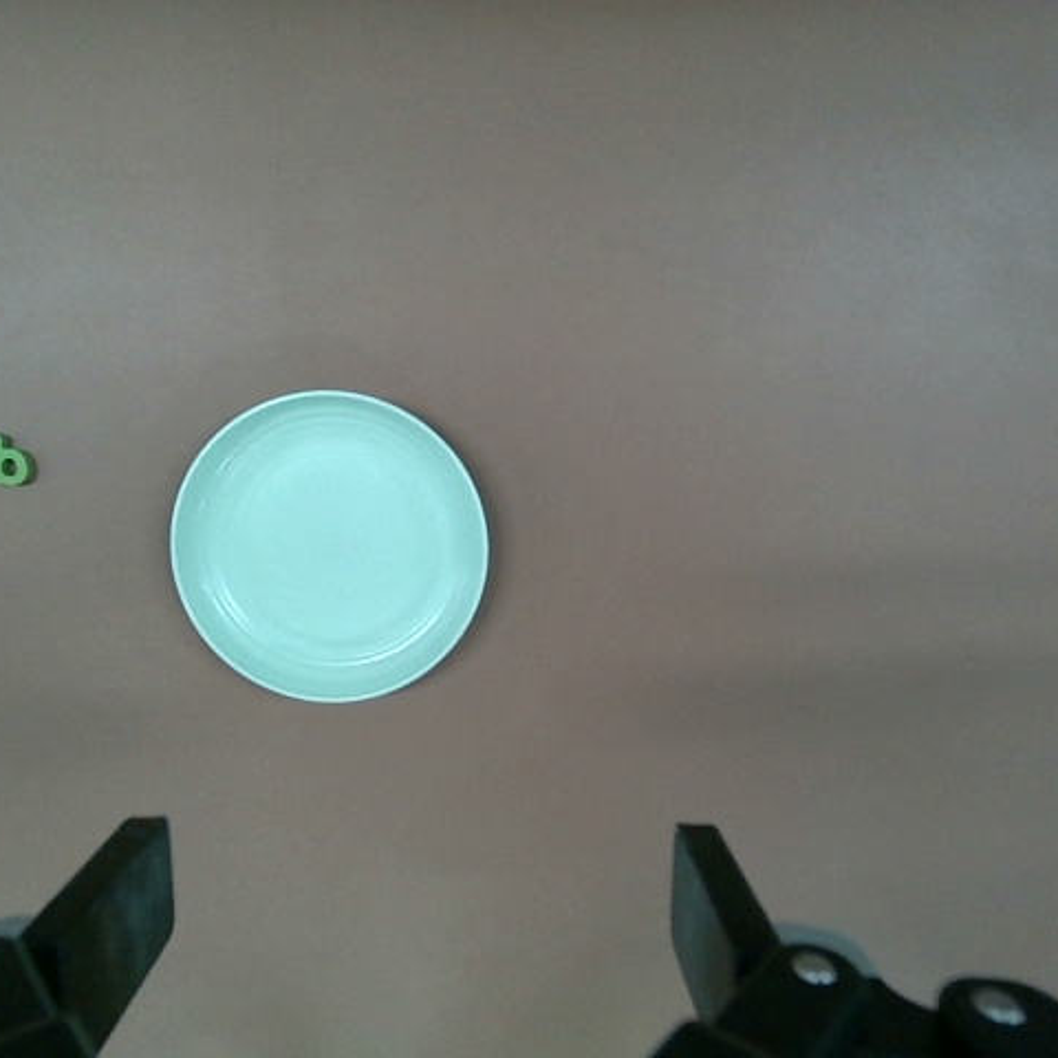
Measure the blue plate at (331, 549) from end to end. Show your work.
Real size ≈ 19.7 cm
Edge pixels: (217, 434), (440, 657)
Size in pixels = √((440 - 217)² + (657 - 434)²) = 315 px
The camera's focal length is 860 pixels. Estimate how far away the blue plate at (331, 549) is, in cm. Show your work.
Depth = focal length · real size / size in pixels = 860 · 19.7 / 315 = 53.8 cm
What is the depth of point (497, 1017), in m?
0.618
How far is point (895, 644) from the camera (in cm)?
57.2
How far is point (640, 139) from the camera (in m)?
0.518
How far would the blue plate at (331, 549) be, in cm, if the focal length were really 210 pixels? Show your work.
Depth = focal length · real size / size in pixels = 210 · 19.7 / 315 = 13.1 cm
